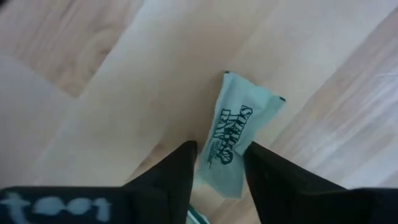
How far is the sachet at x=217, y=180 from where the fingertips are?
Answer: 1.8 centimetres
